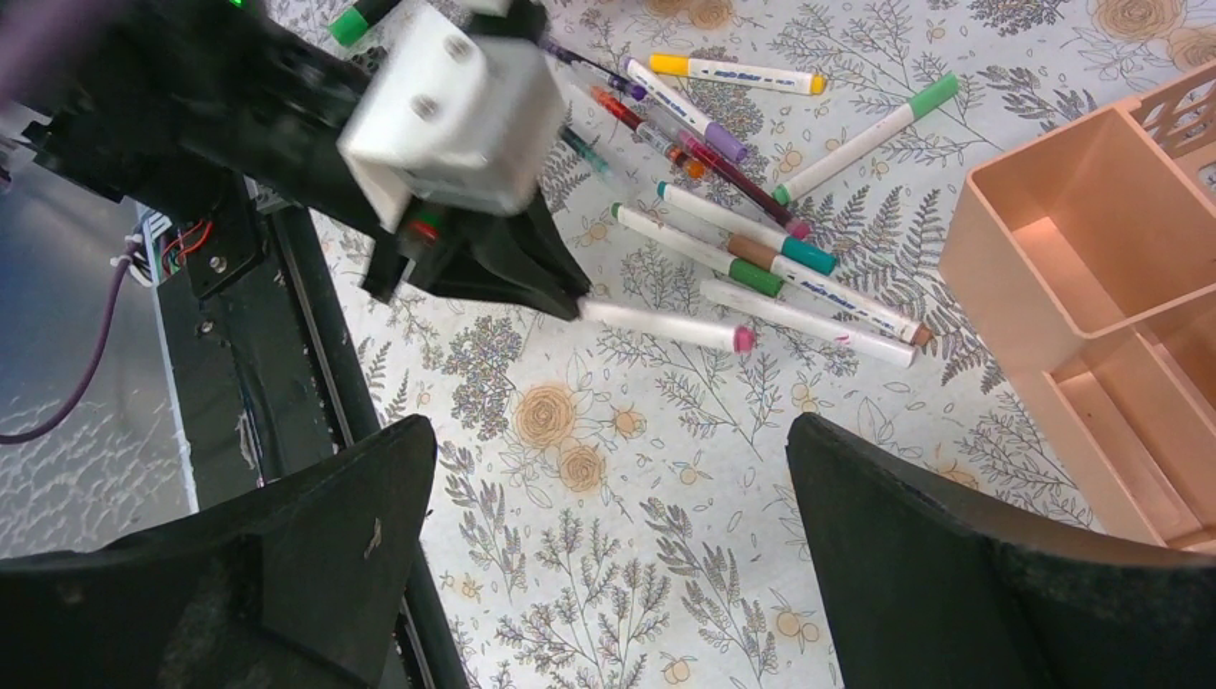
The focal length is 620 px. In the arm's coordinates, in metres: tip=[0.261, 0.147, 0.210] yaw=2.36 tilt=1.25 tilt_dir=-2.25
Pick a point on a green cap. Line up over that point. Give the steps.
Green cap: at (939, 92)
Spot straight below the gripper: (737, 513)
Offset right in the image ≈ 0.139 m
Offset up in the image ≈ 0.235 m
Image right, in the arm's axes = (cos(yaw), sin(yaw)) = (cos(2.36), sin(2.36)) = (-0.710, 0.704)
Image up, in the arm's axes = (-sin(yaw), cos(yaw)) = (-0.704, -0.710)
Move = offset right · image right + offset up · image up = 0.139 · (-0.710, 0.704) + 0.235 · (-0.704, -0.710) = (-0.264, -0.069) m
Goal = tip + move = (0.261, 0.147) + (-0.264, -0.069) = (-0.003, 0.078) m
Length of the move = √((-0.264)² + (-0.069)²) = 0.273 m
Lined up already (within 0.02 m)? 0.273 ≥ 0.02, so no
